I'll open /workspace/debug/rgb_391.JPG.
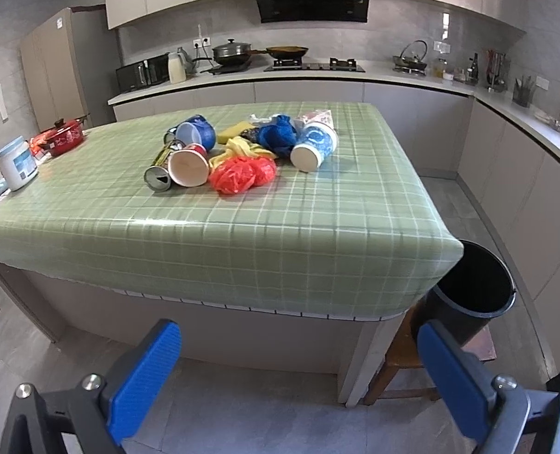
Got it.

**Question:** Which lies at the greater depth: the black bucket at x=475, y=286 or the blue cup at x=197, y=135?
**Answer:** black bucket

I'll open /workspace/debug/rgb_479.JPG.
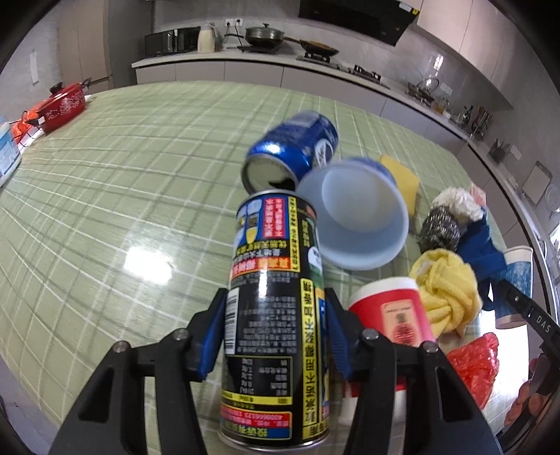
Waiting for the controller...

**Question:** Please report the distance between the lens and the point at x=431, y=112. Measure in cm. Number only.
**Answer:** 112

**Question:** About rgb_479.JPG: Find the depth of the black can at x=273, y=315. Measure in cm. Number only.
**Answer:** 8

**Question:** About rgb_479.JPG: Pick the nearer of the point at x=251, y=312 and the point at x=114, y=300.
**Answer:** point at x=251, y=312

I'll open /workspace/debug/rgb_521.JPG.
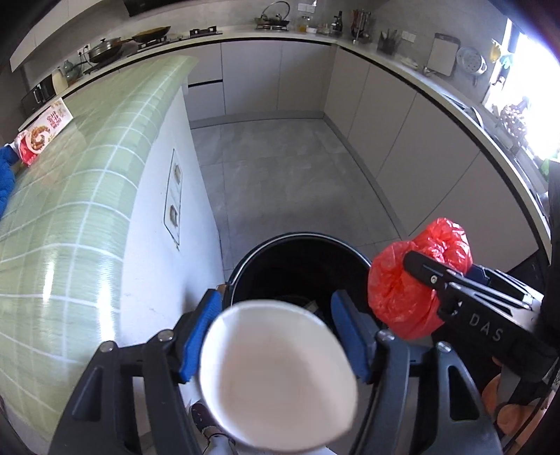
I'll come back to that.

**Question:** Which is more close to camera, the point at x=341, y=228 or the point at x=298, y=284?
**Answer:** point at x=298, y=284

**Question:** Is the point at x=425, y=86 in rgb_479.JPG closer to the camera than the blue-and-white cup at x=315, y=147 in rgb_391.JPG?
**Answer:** No

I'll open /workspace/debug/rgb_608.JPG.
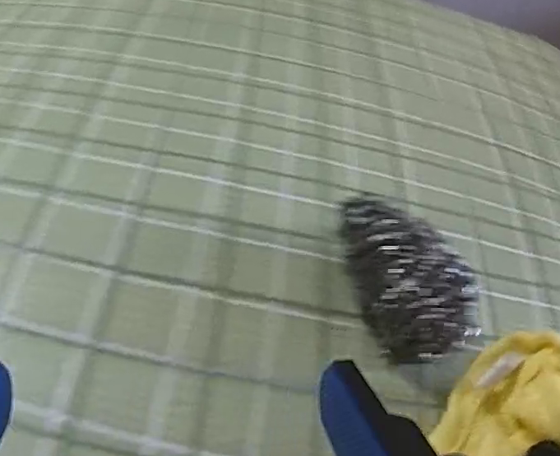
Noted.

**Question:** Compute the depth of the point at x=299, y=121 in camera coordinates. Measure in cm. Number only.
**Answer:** 30

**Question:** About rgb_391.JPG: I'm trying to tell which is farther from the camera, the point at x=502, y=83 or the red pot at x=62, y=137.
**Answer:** point at x=502, y=83

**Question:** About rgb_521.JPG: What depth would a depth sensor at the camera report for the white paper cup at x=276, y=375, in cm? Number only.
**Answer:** 9

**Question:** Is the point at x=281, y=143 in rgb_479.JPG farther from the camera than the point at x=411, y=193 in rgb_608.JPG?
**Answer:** No

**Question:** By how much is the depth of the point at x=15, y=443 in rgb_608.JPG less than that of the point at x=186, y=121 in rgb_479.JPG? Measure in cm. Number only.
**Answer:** 14

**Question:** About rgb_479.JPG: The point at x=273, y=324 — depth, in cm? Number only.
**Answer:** 8

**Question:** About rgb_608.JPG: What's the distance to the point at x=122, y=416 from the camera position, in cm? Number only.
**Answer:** 17

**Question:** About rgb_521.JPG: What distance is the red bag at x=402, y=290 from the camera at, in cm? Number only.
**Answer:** 14

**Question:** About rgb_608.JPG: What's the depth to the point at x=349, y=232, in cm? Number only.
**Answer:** 23

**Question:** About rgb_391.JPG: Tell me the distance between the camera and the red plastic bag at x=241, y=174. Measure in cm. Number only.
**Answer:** 37

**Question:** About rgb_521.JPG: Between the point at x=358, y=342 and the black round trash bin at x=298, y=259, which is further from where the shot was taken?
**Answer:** black round trash bin at x=298, y=259

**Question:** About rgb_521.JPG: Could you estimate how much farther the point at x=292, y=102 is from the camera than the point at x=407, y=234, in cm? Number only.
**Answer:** 51

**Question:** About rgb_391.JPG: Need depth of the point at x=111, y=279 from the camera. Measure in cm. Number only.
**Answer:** 42

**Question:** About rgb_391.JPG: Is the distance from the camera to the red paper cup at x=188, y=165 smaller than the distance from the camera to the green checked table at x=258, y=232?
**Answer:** No

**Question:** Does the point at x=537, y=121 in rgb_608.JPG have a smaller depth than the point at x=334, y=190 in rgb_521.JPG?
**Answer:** Yes

